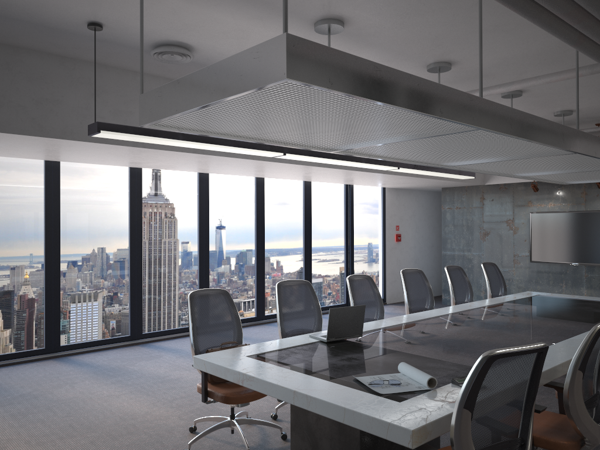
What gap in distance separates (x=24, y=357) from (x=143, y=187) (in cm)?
274

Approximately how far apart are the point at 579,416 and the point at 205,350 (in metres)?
2.62

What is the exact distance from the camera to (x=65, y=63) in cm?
506

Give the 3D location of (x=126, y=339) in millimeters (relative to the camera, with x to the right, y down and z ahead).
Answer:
(-2488, 1646, 7465)

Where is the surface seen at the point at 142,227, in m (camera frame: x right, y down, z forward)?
(-2.32, 0.03, 7.64)

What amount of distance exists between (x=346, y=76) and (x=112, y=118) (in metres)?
3.68

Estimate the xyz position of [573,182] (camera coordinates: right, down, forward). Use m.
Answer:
(3.93, -0.61, 7.48)

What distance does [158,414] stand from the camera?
4675 millimetres

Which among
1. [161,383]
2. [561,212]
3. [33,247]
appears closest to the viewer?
[161,383]

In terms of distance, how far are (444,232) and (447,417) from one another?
9.08 metres

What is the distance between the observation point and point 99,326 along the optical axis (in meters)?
7.22

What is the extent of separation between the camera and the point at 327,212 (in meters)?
10.3

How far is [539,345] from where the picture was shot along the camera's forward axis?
88.5 inches

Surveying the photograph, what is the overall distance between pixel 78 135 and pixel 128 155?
3.40 ft

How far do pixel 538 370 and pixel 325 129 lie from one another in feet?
6.15

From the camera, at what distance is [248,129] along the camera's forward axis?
3390mm

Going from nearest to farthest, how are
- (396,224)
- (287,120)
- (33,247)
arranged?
(287,120), (33,247), (396,224)

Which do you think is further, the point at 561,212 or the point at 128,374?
the point at 561,212

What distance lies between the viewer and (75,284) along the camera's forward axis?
701 centimetres

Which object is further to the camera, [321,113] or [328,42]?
[328,42]

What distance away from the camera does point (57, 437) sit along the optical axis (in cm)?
416

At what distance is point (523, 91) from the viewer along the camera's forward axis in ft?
21.1

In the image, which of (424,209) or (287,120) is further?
(424,209)
